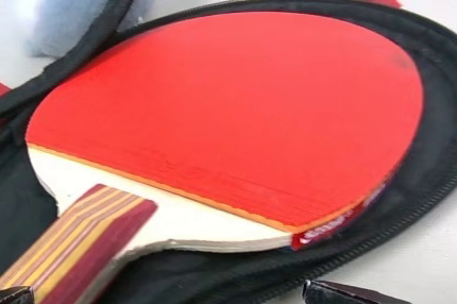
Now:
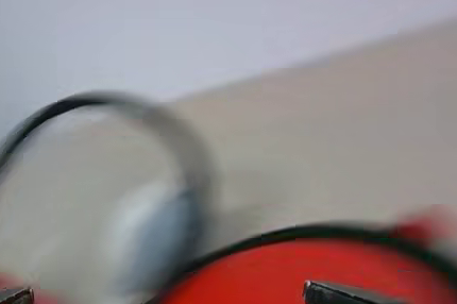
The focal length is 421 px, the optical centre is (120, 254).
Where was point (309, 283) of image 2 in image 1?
on the gripper
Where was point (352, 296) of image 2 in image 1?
on the gripper
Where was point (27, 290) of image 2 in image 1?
on the gripper
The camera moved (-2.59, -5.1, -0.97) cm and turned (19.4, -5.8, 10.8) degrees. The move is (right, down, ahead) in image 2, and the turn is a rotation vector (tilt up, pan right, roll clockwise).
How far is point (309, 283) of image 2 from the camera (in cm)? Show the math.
Same point in image 1: it moves with the camera, so can't triangulate
Depth ≈ 10.5 cm
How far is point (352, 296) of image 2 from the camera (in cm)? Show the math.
Same point in image 1: it moves with the camera, so can't triangulate
Depth ≈ 8.4 cm
